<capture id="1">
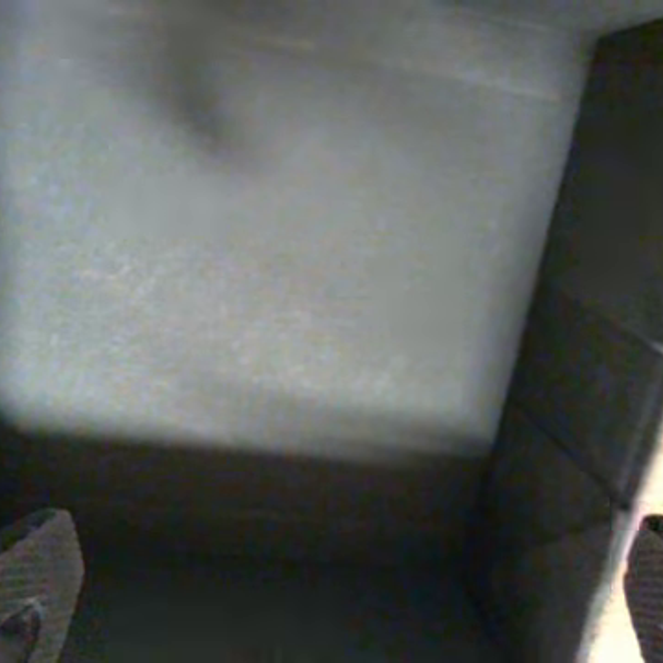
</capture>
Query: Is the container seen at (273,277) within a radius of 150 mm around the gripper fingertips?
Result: yes
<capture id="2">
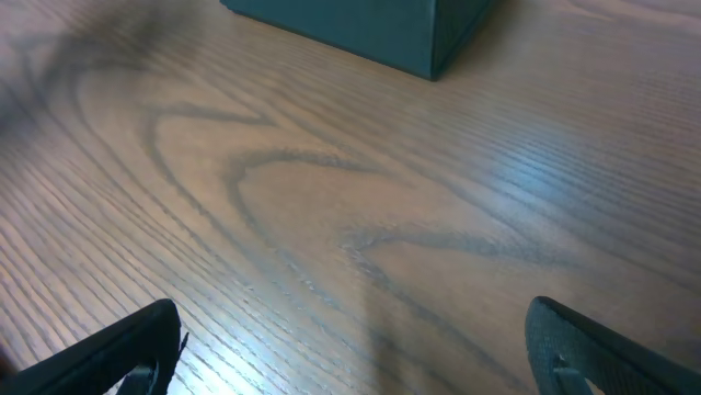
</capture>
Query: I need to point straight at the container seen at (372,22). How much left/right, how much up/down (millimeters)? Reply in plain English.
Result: 15 mm to the right and 78 mm up, then it's aligned.
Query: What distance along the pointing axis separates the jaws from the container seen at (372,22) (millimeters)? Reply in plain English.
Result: Still 177 mm.
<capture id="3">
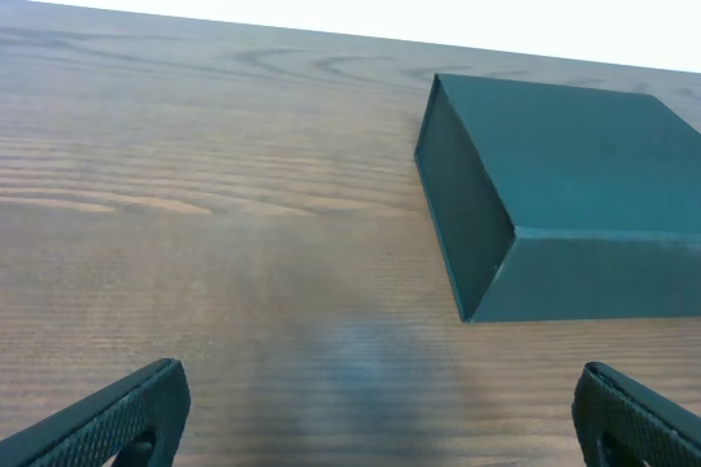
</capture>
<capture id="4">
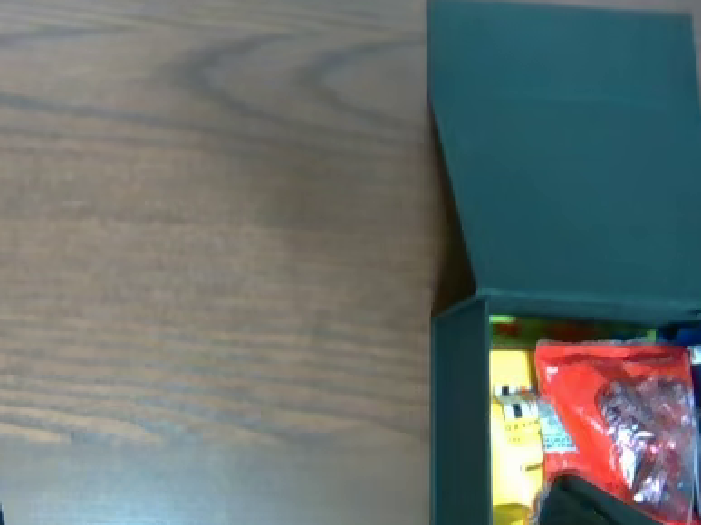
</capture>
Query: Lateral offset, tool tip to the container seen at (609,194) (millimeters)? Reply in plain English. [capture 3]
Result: 133 mm to the right or so.
